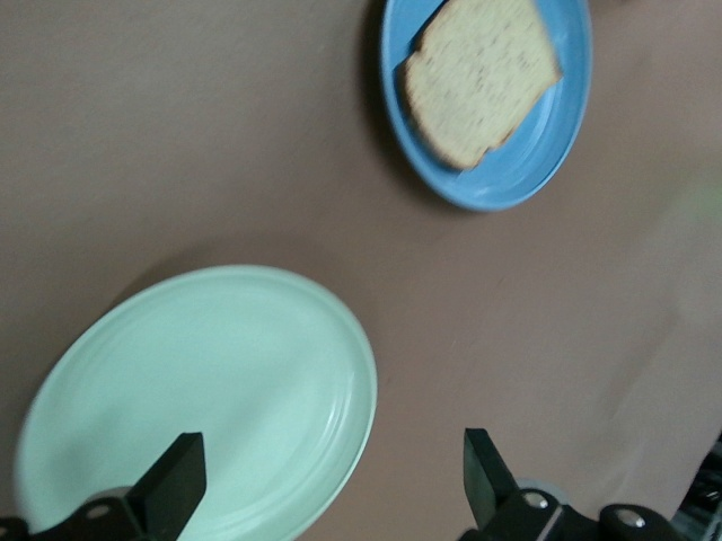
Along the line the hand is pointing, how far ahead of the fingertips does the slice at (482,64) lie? Approx. 16 centimetres.
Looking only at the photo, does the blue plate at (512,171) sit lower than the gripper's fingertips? Nope.
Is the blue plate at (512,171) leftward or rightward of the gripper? Right!
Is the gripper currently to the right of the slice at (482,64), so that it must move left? Nope.
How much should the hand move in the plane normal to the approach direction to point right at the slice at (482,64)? Aligning the claw with the slice at (482,64) in the tool frame takes 9 centimetres to the right and 20 centimetres up.
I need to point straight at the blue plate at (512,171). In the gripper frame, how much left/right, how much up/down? You'd move 13 centimetres to the right and 13 centimetres up.
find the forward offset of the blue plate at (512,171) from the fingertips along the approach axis About 20 centimetres, forward only.
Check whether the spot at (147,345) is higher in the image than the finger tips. Yep.
